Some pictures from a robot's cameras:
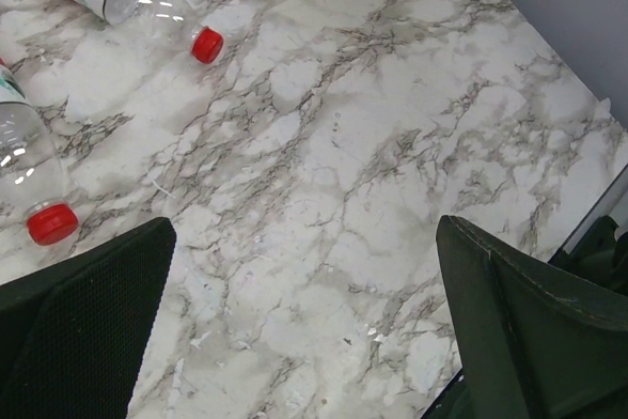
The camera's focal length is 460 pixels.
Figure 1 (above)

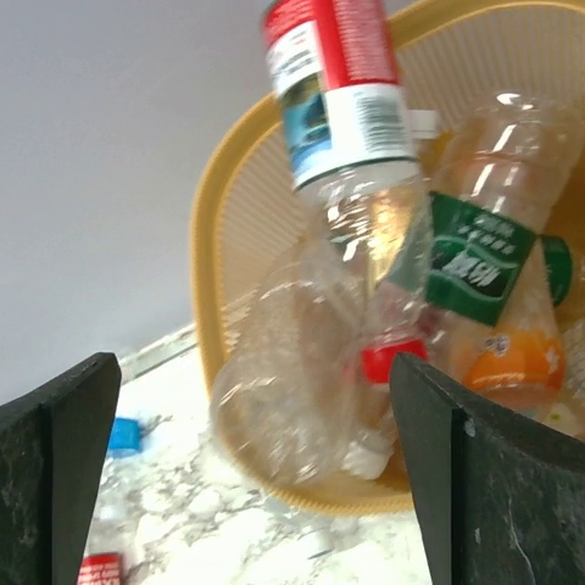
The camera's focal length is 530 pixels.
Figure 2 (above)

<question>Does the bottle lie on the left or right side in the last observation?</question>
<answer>right</answer>
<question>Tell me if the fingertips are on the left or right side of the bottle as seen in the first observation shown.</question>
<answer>right</answer>
